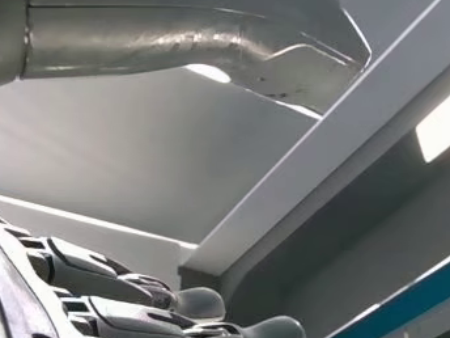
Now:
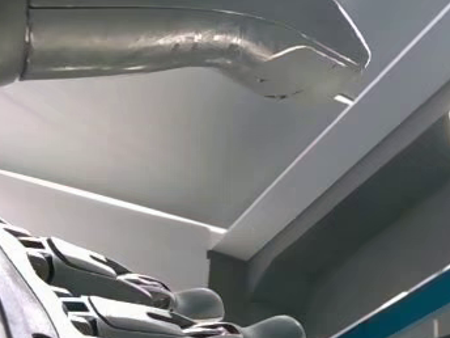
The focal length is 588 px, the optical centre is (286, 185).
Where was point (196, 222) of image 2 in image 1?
[167, 238]
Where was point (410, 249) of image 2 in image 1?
[380, 262]
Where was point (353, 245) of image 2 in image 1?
[325, 259]
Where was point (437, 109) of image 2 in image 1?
[404, 124]
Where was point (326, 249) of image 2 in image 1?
[298, 263]
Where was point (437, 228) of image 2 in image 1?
[407, 241]
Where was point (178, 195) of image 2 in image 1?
[149, 211]
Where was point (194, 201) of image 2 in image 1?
[165, 217]
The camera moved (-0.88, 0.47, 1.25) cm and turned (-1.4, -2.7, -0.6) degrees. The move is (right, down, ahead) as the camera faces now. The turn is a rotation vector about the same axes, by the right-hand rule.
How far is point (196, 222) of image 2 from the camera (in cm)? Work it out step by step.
Same point in image 1: (167, 238)
Lens distortion: small
With the camera's turn undone = (167, 238) rotated by (1.4, 2.7, 0.6) degrees = (195, 222)
Disparity in x = 195 − 196 = -1 px, too small to triangulate
Depth by eye ≈ 485.8 cm
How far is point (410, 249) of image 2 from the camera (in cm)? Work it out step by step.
Same point in image 1: (380, 262)
Lens distortion: small
With the camera's turn undone = (380, 262) rotated by (1.4, 2.7, 0.6) degrees = (408, 249)
Disparity in x = 408 − 410 = -2 px, too small to triangulate
Depth by eye ≈ 386.1 cm
